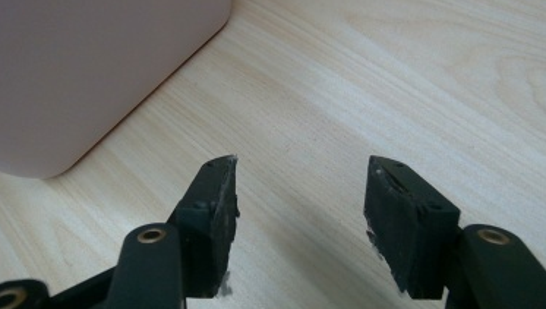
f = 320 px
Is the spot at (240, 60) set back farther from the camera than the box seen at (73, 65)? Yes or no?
yes
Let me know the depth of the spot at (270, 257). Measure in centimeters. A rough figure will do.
13 cm
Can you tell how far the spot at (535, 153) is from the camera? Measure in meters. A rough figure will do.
0.13 m
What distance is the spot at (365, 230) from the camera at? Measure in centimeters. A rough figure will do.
13 cm
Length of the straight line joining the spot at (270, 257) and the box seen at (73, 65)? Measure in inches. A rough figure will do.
5 in
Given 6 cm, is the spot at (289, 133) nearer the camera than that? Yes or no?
no
